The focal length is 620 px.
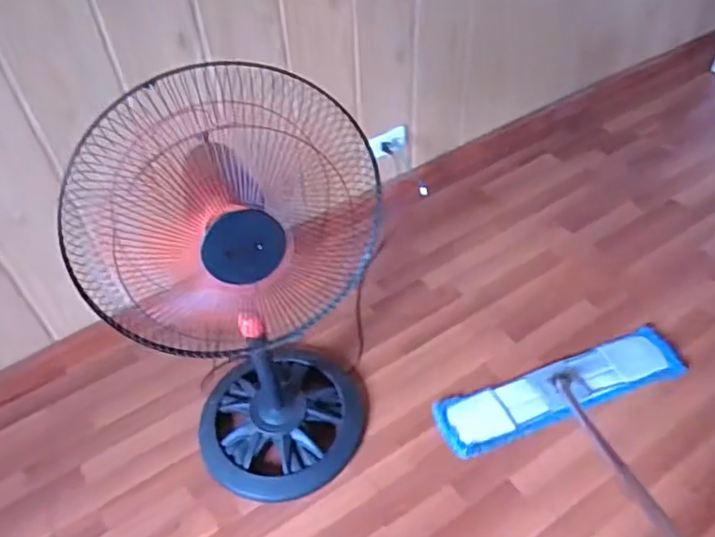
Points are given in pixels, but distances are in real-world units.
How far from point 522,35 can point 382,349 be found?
107.7cm

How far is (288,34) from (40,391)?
1.037 meters

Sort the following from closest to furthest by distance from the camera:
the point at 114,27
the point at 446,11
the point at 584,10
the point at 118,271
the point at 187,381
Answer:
the point at 118,271 → the point at 114,27 → the point at 187,381 → the point at 446,11 → the point at 584,10

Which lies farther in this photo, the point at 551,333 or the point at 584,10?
the point at 584,10

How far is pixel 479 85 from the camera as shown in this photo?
1.873m

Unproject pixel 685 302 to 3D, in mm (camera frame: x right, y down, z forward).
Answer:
(865, 90, 1633)

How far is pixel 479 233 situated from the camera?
185.9 centimetres

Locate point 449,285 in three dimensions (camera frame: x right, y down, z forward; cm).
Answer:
(25.9, 4.9, 173.9)

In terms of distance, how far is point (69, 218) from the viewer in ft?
2.529

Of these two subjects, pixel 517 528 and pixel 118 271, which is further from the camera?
pixel 517 528

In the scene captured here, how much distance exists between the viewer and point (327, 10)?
4.575 feet

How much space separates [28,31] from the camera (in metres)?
1.060

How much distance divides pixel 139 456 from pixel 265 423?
28.9 centimetres

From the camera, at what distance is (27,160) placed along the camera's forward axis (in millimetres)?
1232

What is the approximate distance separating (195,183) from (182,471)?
767 mm

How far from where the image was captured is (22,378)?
150.3 cm

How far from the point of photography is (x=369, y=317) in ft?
5.372

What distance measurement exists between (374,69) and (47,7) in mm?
779

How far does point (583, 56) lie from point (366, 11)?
0.963 meters

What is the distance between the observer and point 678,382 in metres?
1.440

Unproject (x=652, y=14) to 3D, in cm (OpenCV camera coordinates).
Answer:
(100.9, -86.8, 211.7)

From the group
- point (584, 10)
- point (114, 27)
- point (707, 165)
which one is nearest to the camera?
point (114, 27)
